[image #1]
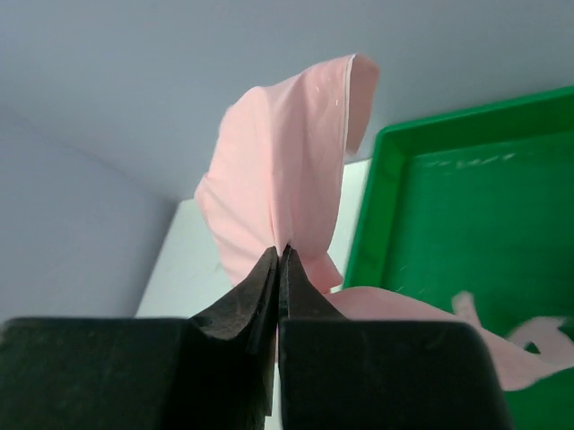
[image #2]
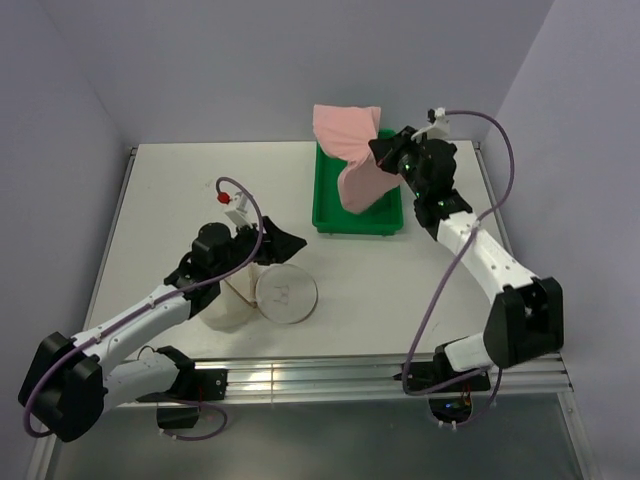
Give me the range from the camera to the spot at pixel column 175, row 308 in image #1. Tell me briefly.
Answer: Approximately 701 mm.
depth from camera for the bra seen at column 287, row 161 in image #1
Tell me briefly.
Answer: Approximately 145 mm.
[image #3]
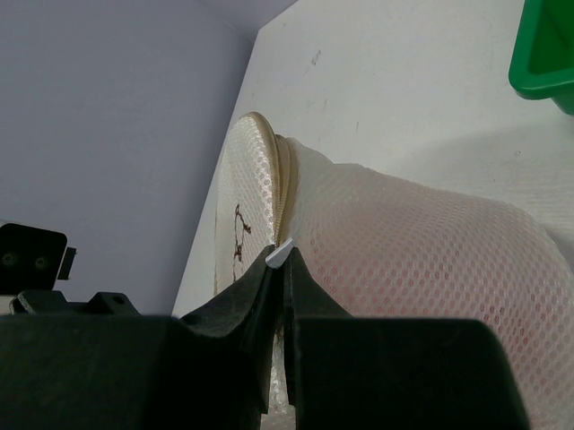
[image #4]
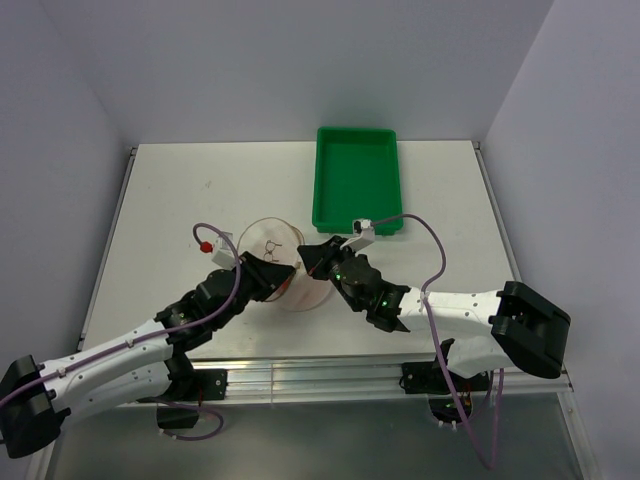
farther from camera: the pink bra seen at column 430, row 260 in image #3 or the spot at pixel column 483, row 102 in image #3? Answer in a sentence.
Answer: The farther one is the spot at pixel column 483, row 102 in image #3.
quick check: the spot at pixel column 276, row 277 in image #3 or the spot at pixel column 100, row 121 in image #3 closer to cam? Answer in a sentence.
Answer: Pretty sure it's the spot at pixel column 276, row 277 in image #3.
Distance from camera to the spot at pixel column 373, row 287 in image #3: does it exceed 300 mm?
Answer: No
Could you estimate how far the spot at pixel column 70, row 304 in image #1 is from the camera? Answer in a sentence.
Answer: The camera is 735 mm from the spot at pixel column 70, row 304 in image #1.
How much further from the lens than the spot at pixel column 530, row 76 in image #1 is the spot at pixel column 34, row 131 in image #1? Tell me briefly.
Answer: Just about 351 mm.
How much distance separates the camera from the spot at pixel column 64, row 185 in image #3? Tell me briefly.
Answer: Roughly 584 mm.
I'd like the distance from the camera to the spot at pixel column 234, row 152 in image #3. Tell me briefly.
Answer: Roughly 210 mm.
